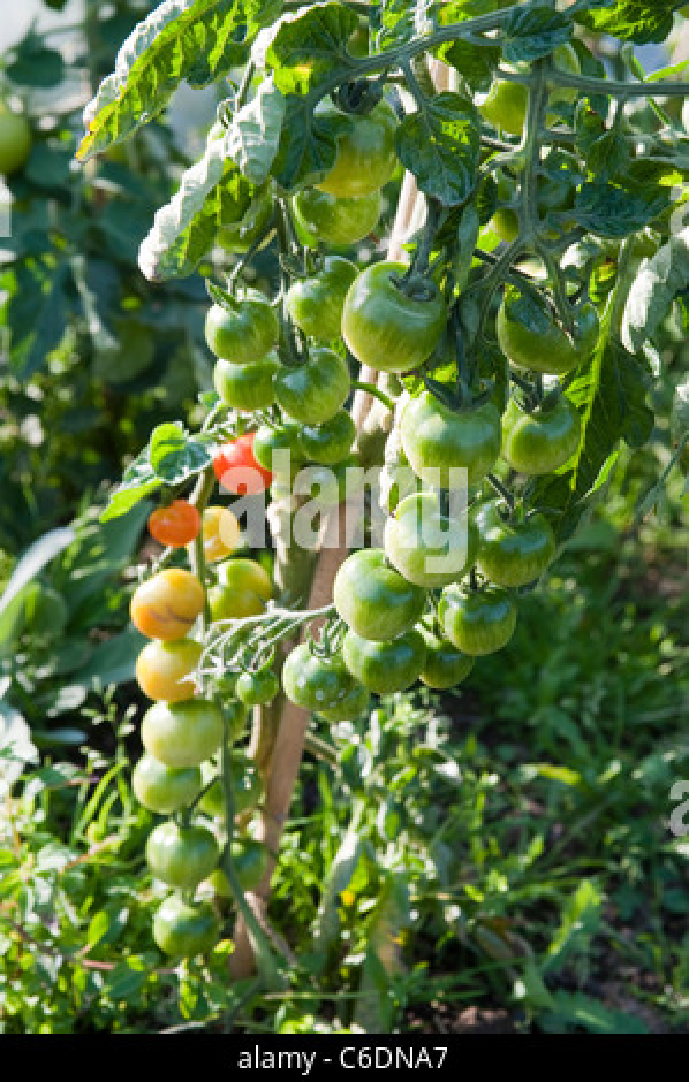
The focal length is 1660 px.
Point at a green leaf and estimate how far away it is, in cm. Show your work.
Position in the image: (597, 431)
Opposite edges: (558, 539), (627, 353)
Apparent span = √((627 − 558)² + (539 − 353)²) = 198 px
Physical span ≈ 8.0 cm
Distance = focal length × physical span ÷ apparent span = 1660 × 8.0 ÷ 198 = 67.1 cm
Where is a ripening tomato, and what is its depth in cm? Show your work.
Position in the image: (360, 150)
Opposite edges: (351, 196), (379, 102)
Apparent span = √((379 − 351)² + (196 − 102)²) = 98 px
Physical span ≈ 3.4 cm
Distance = focal length × physical span ÷ apparent span = 1660 × 3.4 ÷ 98 = 57.6 cm
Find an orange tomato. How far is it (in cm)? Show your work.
Position in the image: (167, 604)
Opposite edges: (137, 629), (197, 581)
Apparent span = √((197 − 137)² + (629 − 581)²) = 77 px
Physical span ≈ 3.6 cm
Distance = focal length × physical span ÷ apparent span = 1660 × 3.6 ÷ 77 = 77.6 cm
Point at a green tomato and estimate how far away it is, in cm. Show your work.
Position in the image: (392, 318)
Opposite edges: (365, 270), (418, 367)
Apparent span = √((418 − 365)² + (367 − 270)²) = 111 px
Physical span ≈ 3.7 cm
Distance = focal length × physical span ÷ apparent span = 1660 × 3.7 ÷ 111 = 55.3 cm
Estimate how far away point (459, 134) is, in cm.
55.8
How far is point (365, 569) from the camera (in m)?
0.628
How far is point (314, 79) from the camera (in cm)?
54.7
